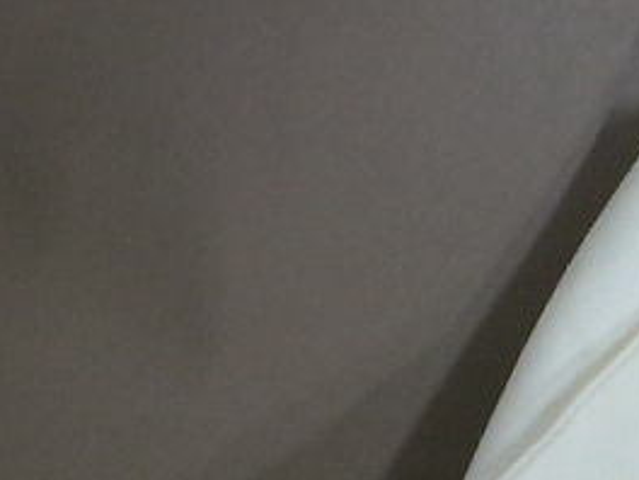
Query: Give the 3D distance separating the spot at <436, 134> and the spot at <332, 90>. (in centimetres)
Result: Around 2.7 centimetres, point to point.
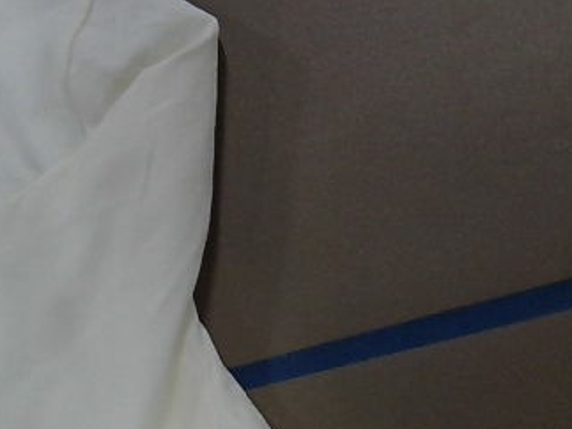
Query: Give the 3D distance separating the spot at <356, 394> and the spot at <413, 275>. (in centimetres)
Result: Around 4.8 centimetres, point to point.
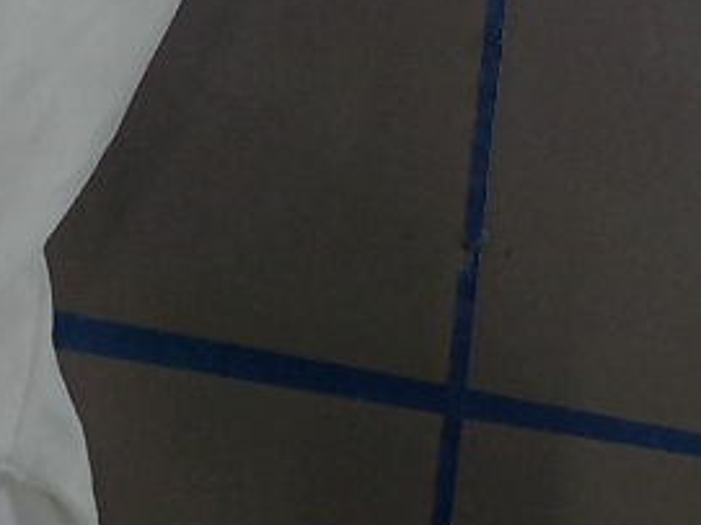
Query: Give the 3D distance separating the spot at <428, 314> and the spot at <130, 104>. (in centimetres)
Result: Around 14.2 centimetres, point to point.
